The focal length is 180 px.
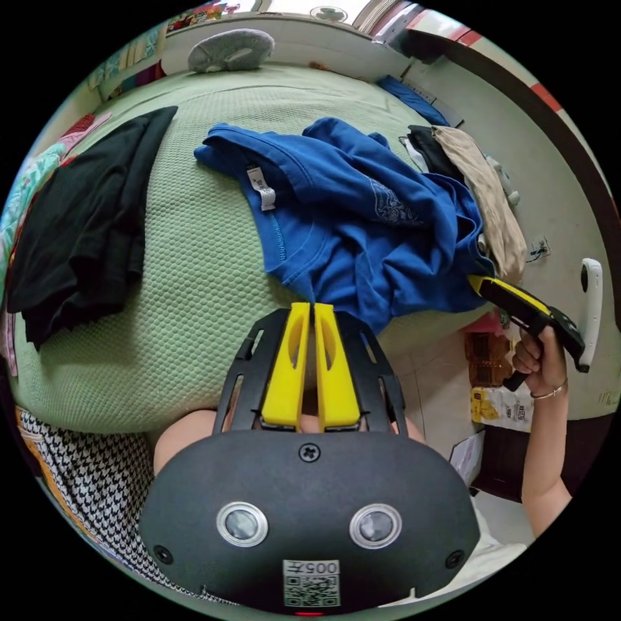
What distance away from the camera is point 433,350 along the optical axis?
1.077 metres

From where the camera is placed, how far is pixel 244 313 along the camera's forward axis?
212mm

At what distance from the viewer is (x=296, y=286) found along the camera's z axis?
216 mm

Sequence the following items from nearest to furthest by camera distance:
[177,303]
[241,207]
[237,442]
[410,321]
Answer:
[237,442]
[177,303]
[241,207]
[410,321]

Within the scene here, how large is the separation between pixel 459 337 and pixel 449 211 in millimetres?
1419

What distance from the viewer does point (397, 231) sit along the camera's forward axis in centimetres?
25.0

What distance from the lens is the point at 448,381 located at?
1.105m

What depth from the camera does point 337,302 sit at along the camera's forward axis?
234 millimetres

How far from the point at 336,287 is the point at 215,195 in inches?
8.94

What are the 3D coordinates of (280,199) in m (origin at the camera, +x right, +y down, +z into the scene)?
(-0.047, -0.168, 0.231)

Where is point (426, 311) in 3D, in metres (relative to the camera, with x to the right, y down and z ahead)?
(0.201, -0.007, 0.283)

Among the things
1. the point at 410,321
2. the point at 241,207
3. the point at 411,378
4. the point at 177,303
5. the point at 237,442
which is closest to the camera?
the point at 237,442

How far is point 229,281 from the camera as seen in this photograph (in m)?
0.209

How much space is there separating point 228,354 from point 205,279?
0.317ft

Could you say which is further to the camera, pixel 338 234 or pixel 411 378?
pixel 411 378

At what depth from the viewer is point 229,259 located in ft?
0.691

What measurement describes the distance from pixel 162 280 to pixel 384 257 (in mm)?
304

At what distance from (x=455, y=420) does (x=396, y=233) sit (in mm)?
1725

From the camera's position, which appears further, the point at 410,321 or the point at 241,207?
the point at 410,321

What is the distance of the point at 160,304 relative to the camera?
0.183 meters

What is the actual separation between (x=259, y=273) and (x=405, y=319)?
23.6cm

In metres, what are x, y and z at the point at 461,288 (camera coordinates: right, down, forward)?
(0.257, -0.045, 0.249)

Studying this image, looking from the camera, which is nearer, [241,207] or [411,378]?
[241,207]
